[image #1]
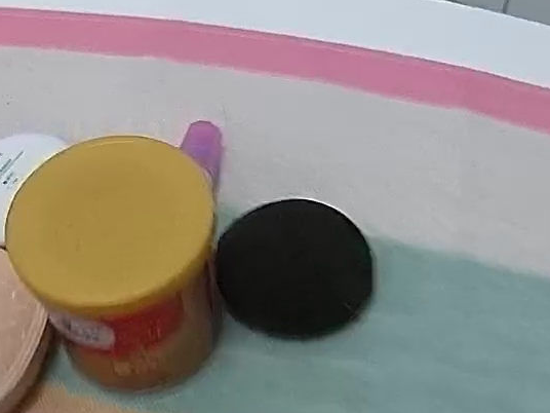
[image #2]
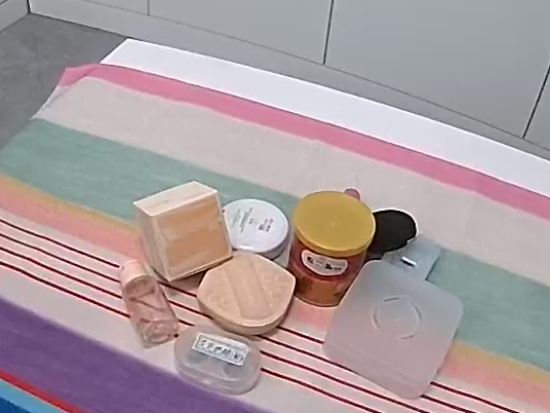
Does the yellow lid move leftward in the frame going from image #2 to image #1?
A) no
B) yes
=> B) yes
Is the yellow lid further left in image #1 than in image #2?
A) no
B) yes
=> B) yes
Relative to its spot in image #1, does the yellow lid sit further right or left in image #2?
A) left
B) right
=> B) right
